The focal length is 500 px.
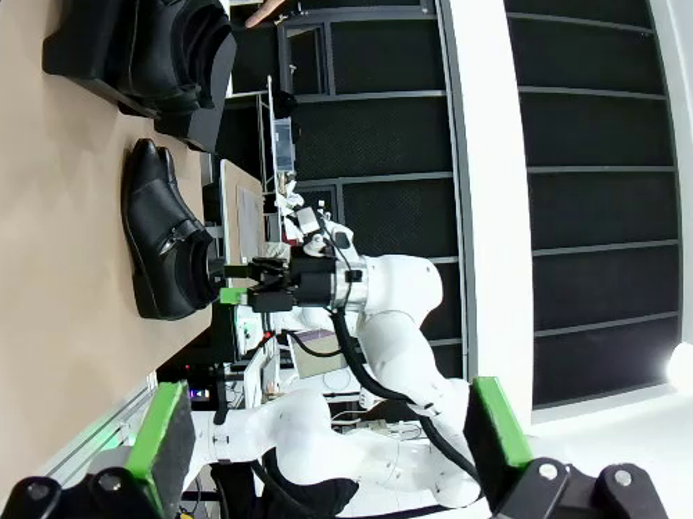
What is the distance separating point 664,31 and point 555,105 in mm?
1783

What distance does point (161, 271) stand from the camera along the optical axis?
2.209 feet

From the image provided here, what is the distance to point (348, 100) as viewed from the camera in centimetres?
480.3

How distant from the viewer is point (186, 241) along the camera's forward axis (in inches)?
27.58

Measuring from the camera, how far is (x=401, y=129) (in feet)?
15.856

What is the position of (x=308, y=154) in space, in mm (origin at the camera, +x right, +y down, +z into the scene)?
(-372, -1034, 4848)

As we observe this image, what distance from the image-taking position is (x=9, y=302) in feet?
1.203

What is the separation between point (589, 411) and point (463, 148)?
301.4 centimetres

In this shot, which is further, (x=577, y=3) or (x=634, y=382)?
(x=634, y=382)

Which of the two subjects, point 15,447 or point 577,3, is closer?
point 15,447

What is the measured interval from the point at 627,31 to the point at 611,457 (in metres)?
4.373

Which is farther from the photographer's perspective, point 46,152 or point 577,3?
point 577,3

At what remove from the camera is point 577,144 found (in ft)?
15.012

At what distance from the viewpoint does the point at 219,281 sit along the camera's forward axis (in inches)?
31.01

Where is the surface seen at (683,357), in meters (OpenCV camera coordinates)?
(3.512, 1.032, 4.334)

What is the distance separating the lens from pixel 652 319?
4.765 meters

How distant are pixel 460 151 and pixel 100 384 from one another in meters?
4.448

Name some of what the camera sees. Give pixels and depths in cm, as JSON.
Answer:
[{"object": "lamp", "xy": [685, 363], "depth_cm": 432.0}]
